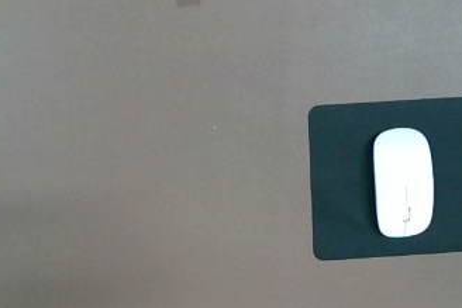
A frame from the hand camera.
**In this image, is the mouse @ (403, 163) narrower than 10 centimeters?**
yes

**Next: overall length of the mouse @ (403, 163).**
approximately 11.1 centimeters

